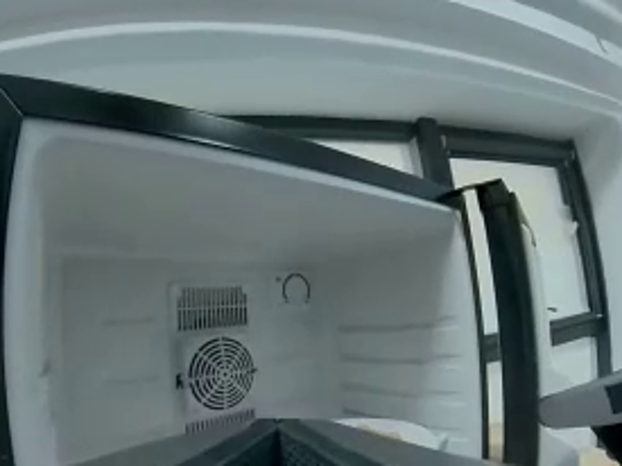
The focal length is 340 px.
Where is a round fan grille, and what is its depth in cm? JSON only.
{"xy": [218, 374], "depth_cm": 36.3}
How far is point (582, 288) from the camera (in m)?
1.274
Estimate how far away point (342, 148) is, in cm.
122.1
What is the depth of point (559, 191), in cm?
134.5
